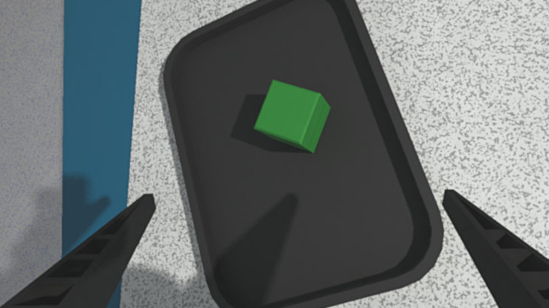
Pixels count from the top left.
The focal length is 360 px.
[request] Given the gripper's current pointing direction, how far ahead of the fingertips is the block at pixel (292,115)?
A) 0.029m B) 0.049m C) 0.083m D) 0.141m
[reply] C
